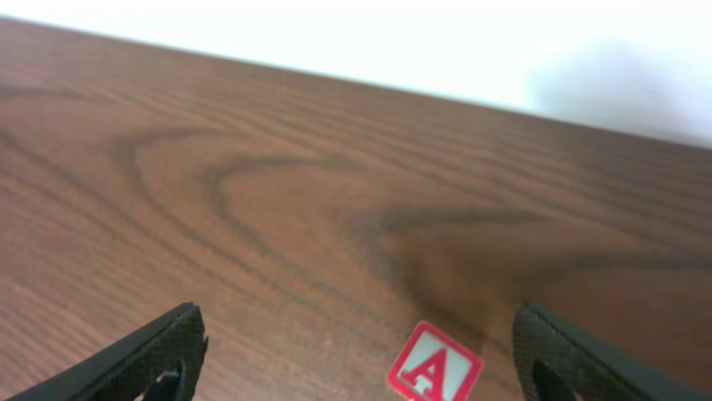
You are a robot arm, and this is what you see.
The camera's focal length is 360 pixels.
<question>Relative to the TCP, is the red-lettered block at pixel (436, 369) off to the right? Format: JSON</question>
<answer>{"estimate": true}</answer>
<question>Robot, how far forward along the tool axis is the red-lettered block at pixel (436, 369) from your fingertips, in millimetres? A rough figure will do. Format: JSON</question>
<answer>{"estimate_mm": 30}</answer>
